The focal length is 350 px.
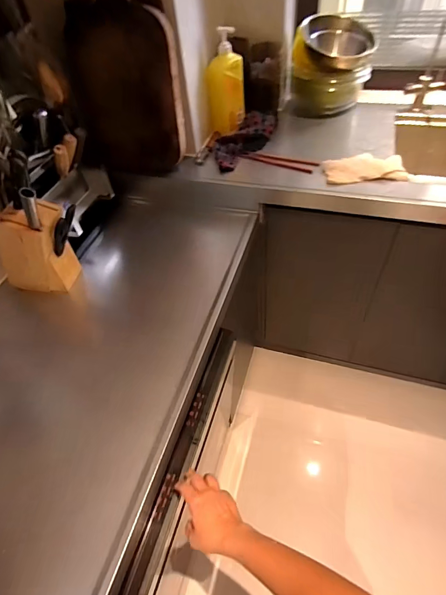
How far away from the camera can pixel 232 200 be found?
1.182 m

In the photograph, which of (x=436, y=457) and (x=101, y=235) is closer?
(x=101, y=235)

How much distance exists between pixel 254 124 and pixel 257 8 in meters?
0.450

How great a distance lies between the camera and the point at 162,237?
1143 millimetres

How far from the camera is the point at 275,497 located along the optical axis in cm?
138.3

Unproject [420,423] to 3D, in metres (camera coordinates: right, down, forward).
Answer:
(0.919, 0.589, 1.633)

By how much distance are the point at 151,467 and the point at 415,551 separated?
1.336 metres

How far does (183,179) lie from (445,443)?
145.8 centimetres

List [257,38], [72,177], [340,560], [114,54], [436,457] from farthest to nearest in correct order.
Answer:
[436,457]
[257,38]
[340,560]
[72,177]
[114,54]

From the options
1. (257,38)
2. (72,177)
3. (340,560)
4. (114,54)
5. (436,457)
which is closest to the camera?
(114,54)

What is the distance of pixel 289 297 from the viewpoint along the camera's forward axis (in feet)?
4.731

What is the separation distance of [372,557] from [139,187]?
162.1cm

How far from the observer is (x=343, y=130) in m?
1.371

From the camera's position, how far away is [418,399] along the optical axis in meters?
1.645

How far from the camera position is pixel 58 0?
37.33 inches

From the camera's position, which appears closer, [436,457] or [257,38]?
[257,38]

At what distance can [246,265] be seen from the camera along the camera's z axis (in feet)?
4.556

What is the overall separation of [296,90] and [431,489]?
1.649m

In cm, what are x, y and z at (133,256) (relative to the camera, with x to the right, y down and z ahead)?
(-27.7, -12.6, 108.1)

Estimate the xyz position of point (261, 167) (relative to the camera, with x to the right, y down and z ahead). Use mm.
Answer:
(124, -423, 1139)

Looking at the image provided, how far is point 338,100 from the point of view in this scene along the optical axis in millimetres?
1263

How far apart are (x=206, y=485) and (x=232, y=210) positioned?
86.7cm

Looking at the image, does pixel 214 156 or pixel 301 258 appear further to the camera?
pixel 301 258
